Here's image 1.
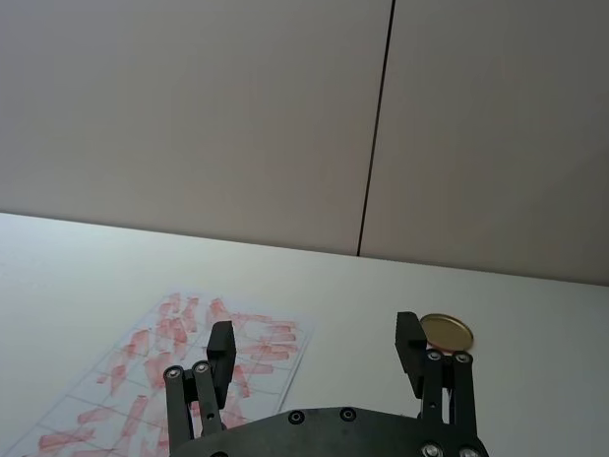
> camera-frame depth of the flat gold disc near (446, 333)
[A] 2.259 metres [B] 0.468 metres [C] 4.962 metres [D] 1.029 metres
[B]
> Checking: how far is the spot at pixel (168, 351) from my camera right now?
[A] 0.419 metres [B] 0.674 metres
[A]
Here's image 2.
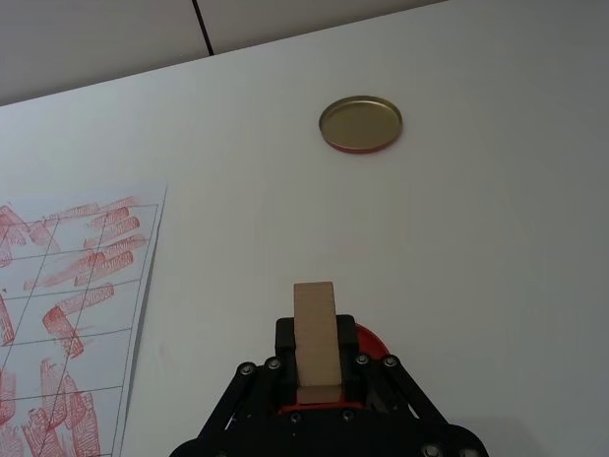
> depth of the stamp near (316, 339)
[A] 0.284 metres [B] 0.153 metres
[B]
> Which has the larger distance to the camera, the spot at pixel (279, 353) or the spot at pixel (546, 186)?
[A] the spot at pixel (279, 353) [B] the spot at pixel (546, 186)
[B]
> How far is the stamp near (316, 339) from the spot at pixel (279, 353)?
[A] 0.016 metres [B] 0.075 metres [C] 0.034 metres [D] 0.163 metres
[A]
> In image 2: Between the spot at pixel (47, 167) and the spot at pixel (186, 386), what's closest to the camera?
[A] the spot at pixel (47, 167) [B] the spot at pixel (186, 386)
[B]
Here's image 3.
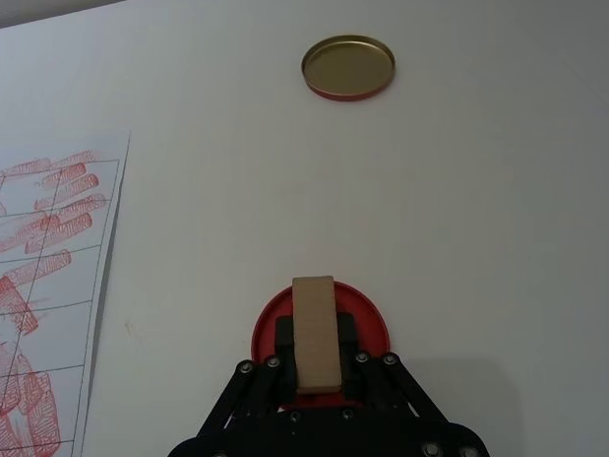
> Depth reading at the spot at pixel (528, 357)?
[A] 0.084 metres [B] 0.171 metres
[B]
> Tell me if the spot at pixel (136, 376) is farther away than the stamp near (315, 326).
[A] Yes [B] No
[A]
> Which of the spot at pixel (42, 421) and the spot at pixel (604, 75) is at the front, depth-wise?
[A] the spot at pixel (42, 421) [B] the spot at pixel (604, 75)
[A]
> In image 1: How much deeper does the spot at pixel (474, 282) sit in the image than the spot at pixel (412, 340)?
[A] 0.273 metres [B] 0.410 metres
[B]
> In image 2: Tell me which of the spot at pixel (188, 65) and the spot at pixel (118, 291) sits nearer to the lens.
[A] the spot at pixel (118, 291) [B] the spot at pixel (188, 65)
[A]
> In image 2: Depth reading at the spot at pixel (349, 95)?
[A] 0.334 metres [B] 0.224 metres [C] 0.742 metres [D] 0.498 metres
[A]
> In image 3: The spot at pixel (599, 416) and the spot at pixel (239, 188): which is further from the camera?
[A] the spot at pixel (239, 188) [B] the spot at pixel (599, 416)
[A]
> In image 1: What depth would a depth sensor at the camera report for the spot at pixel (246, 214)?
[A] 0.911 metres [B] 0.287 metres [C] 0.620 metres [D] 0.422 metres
[C]
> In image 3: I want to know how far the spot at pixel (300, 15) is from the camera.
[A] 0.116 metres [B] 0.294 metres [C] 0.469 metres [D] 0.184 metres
[B]
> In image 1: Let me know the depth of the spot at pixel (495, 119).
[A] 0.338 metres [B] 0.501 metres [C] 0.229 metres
[B]
